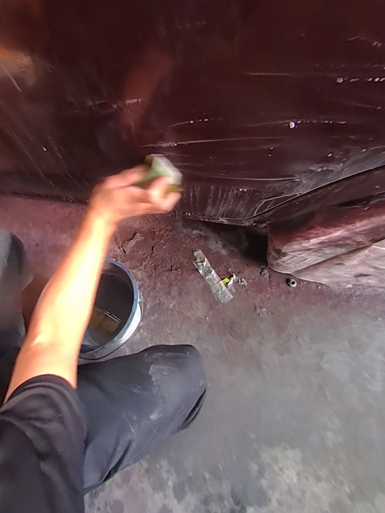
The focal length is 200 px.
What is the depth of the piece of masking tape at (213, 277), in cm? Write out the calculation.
Opposite edges: (193, 252), (227, 302)
Real span ~ 26.3 cm
Span in pixels = sqrt((227 - 193)**2 + (302 - 252)**2) = 60 px
Depth = focal length * real span / span in pixels = 200 * 26.3 / 60 = 87.7 cm
